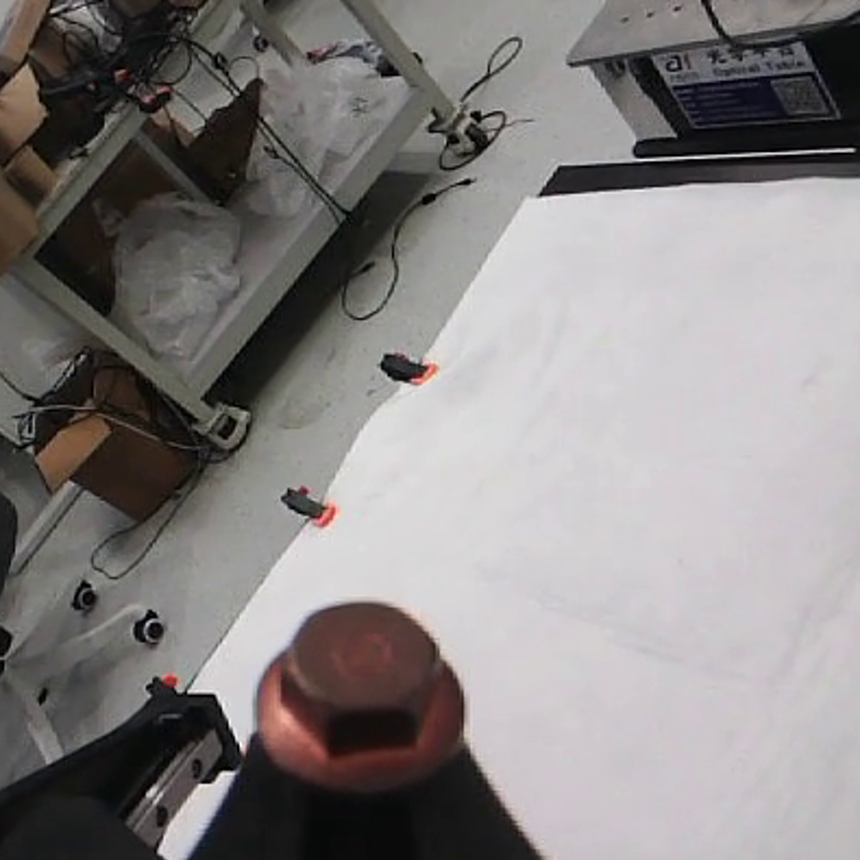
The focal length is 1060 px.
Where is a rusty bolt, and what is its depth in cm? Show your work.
Pixel: (362, 706)
Edge pixels: (361, 604), (361, 791)
Size in pixels = 791 − 604 = 187 px
True size ≈ 1.8 cm
Depth = focal length × true size ÷ size in pixels = 1060 × 1.8 ÷ 187 = 10.2 cm
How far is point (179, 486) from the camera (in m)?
2.81
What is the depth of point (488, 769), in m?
0.53
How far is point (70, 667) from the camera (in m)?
2.56
